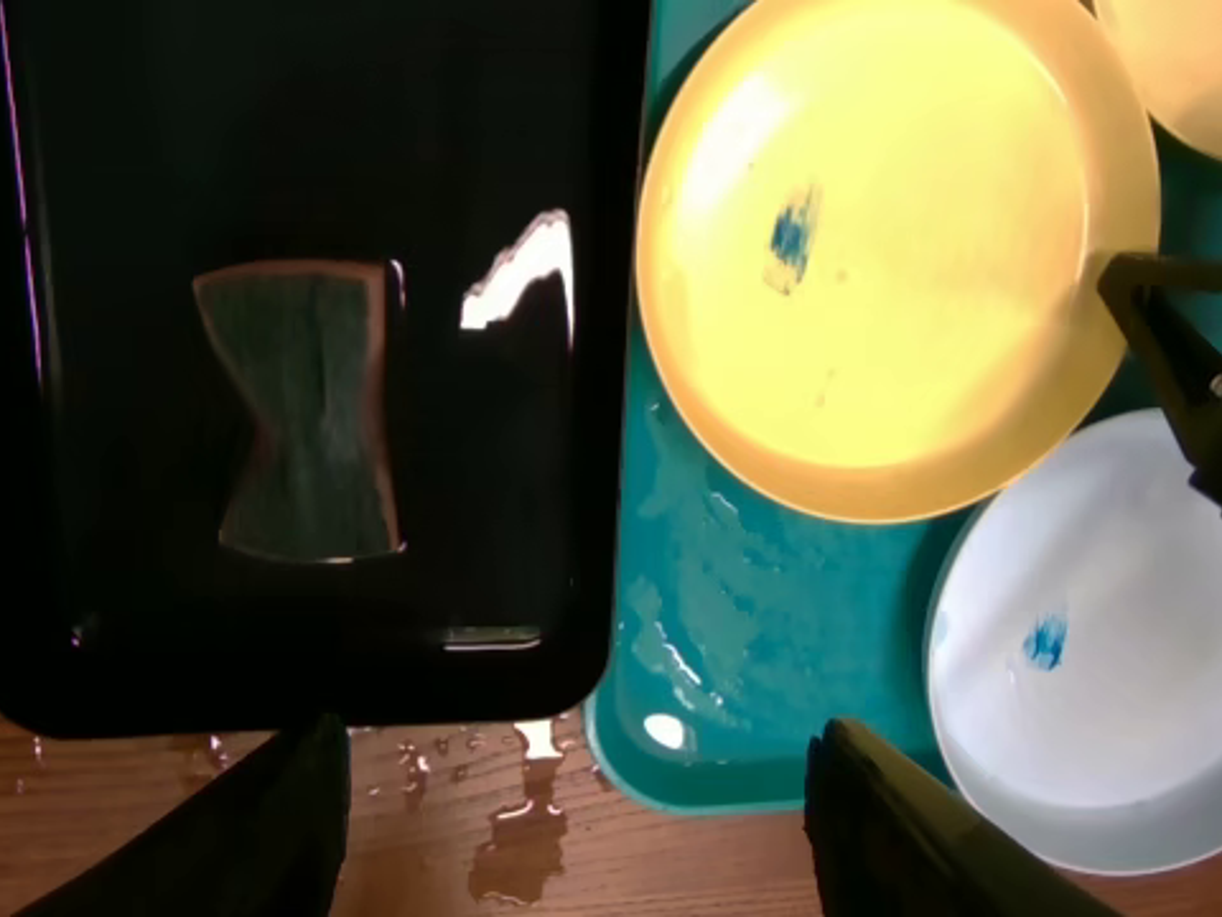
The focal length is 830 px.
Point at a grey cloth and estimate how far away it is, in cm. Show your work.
Pixel: (296, 406)
Opposite edges: (290, 260), (302, 563)
Apparent size = √((302 - 290)² + (563 - 260)²) = 303 px
True size ≈ 9.2 cm
Distance = focal length · true size / apparent size = 830 · 9.2 / 303 = 25.2 cm
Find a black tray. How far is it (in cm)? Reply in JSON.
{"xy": [98, 612], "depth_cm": 27.4}
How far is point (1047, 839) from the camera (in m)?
0.333
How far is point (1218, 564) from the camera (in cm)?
33.5
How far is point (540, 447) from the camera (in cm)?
28.6
